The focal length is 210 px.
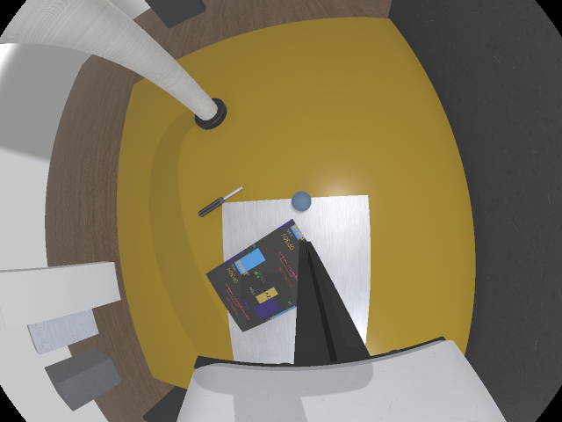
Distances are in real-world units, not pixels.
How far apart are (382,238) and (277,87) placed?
0.436m

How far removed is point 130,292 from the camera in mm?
498

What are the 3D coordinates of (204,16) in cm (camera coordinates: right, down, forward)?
(-91.7, -232.2, 154.3)

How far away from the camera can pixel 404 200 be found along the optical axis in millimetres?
387

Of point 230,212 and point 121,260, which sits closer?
point 230,212

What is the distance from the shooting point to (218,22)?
58.12 inches

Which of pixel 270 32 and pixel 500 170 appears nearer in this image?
pixel 500 170

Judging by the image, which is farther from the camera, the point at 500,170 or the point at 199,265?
the point at 199,265

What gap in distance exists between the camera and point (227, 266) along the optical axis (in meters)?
0.431

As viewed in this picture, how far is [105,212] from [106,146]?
74.2 centimetres

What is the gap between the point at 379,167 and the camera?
0.401m

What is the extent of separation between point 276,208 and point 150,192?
1.215 ft

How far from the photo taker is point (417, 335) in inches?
13.79

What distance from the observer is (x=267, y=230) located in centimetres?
43.3

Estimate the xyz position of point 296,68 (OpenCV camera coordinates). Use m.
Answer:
(0.041, -0.379, 0.455)

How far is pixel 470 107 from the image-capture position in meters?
0.275

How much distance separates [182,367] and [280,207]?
57.2 cm
